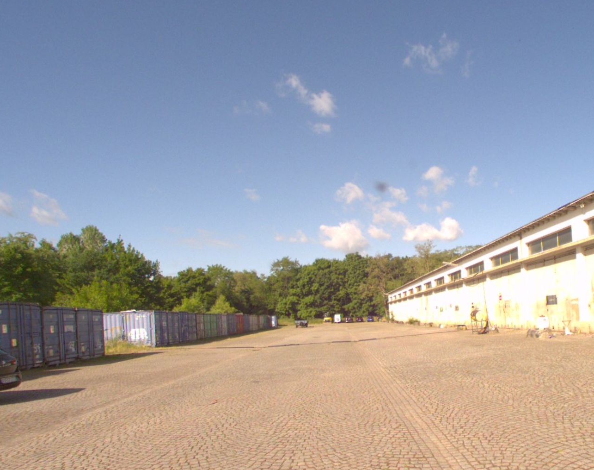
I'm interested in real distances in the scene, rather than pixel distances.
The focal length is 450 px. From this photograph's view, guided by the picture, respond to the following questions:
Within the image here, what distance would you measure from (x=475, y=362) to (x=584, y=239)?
9368 millimetres

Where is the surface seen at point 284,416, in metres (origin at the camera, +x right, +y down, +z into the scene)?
(-0.18, 2.72, 6.63)

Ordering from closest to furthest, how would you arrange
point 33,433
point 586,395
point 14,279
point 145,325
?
point 586,395, point 33,433, point 145,325, point 14,279

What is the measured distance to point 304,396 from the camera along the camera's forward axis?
833cm

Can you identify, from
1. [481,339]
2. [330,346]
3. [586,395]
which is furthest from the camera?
[330,346]

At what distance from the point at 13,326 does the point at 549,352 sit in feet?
64.1

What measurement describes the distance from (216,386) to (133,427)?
3.81 metres

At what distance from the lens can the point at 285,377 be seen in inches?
449

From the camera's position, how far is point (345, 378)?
420 inches

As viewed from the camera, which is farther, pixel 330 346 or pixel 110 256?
pixel 110 256

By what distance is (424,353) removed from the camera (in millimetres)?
15792

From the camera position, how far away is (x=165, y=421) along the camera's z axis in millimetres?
7146

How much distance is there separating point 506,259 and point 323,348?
13.1 metres

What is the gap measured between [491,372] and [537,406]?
3817mm

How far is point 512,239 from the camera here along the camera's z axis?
2517cm

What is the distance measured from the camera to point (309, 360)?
16.1 meters

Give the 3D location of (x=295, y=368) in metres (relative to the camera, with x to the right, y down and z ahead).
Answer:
(-0.01, 4.03, 13.44)

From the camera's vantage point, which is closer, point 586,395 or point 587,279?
point 586,395

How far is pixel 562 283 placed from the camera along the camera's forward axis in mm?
19453

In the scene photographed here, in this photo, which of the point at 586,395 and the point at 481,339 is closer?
the point at 586,395

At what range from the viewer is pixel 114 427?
7078 millimetres

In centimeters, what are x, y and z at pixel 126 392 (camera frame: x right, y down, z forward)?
(-411, 385, 1139)

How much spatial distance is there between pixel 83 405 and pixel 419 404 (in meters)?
7.05
